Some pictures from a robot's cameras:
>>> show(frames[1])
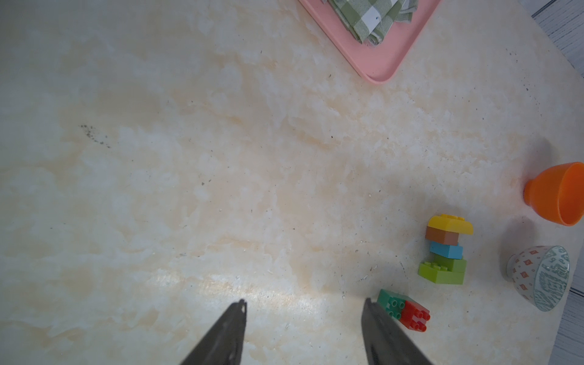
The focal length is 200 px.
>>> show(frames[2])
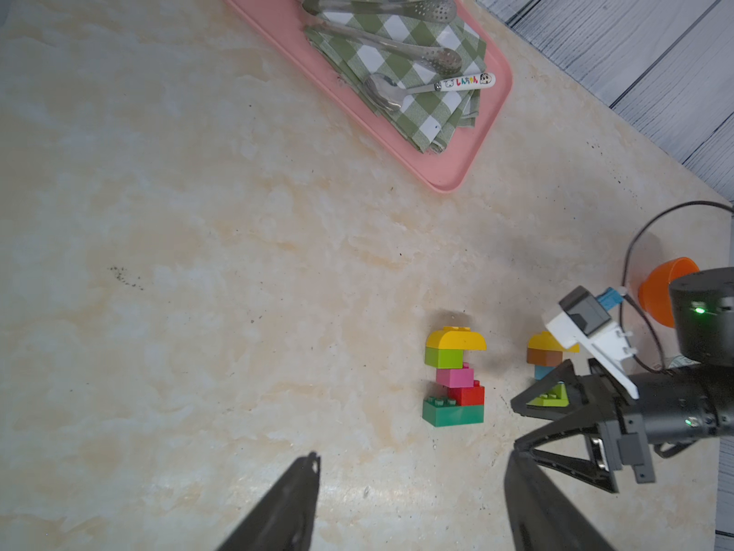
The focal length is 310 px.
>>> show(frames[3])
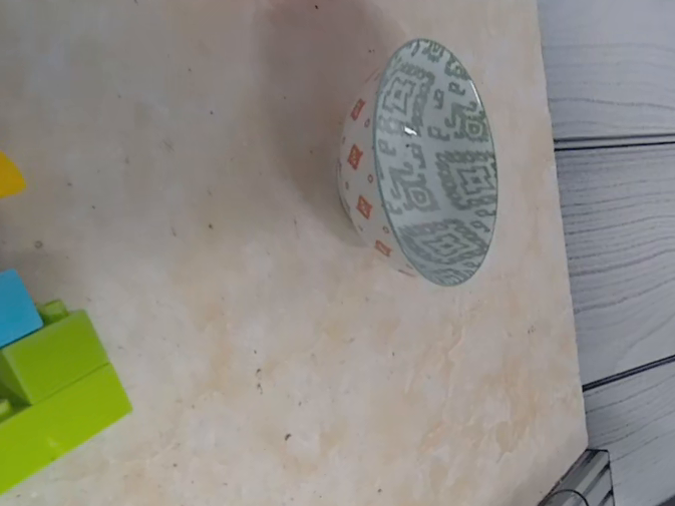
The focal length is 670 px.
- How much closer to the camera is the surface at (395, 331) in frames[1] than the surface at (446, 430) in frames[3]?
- 14.9 inches
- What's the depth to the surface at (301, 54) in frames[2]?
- around 13.0 inches
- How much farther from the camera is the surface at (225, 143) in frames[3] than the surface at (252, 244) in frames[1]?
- 3.4 inches
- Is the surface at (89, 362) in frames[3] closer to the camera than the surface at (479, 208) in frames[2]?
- yes
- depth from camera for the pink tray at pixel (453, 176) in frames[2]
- around 14.7 inches
